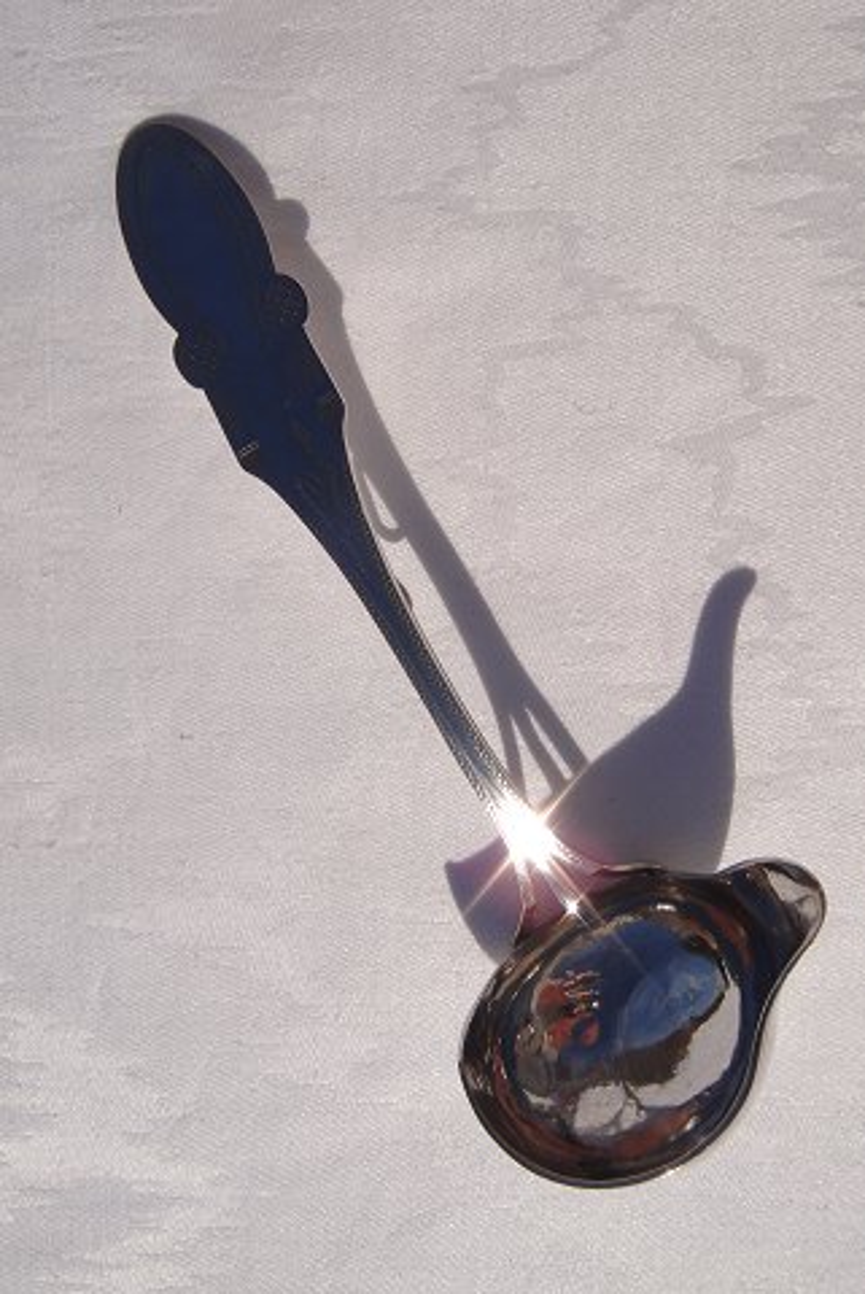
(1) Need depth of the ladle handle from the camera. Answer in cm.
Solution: approximately 32.4cm
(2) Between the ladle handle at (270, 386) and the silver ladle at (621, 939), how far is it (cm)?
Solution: approximately 9.7cm
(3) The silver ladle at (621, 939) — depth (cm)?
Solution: approximately 33.3cm
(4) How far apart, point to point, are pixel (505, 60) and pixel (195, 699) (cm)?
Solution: approximately 10.7cm
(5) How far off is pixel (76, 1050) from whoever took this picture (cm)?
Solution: approximately 35.3cm
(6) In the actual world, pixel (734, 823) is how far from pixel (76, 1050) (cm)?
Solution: approximately 11.0cm
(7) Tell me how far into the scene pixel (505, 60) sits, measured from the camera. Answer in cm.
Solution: approximately 33.0cm
